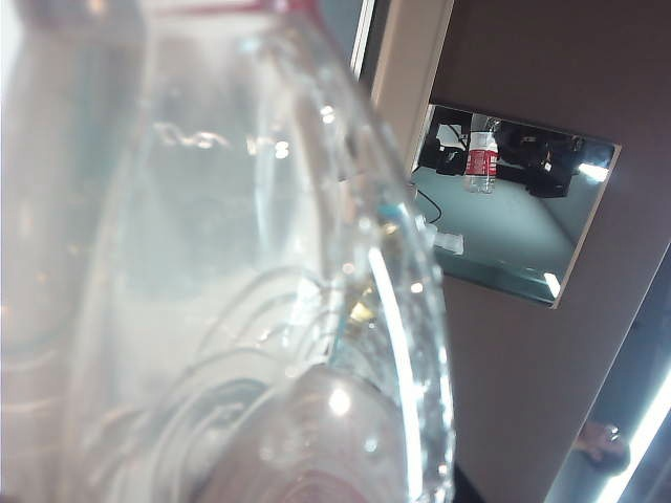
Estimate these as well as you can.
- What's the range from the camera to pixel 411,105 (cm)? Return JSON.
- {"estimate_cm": 54.3}
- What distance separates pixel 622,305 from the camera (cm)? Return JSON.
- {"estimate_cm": 54.6}
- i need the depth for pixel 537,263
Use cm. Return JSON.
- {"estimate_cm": 56.8}
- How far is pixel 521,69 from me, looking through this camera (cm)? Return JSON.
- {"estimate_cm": 52.8}
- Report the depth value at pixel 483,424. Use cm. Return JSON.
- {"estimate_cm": 64.9}
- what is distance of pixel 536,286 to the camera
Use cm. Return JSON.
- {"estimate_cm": 57.5}
